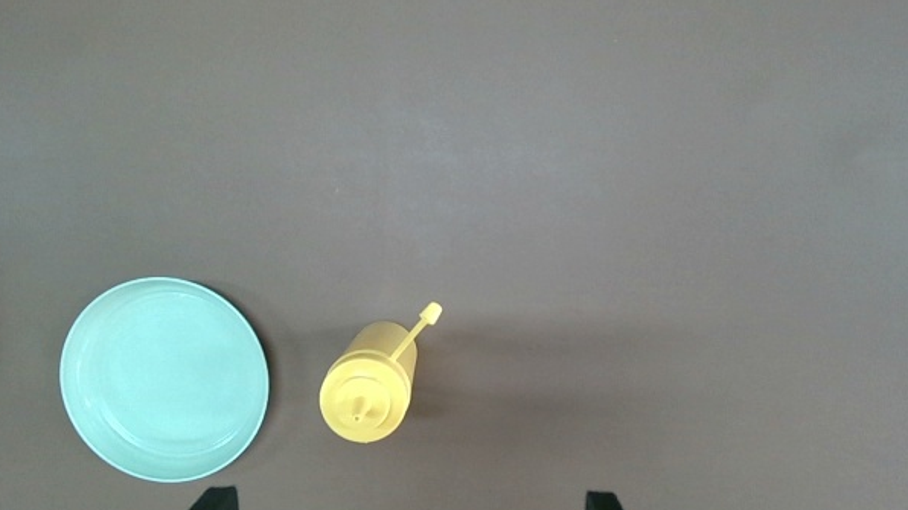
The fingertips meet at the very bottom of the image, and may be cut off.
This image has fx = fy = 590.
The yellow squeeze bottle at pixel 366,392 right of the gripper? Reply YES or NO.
NO
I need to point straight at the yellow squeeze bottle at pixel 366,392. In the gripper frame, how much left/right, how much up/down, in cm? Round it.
5 cm left / 4 cm down
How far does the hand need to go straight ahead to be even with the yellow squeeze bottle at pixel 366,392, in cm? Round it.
24 cm
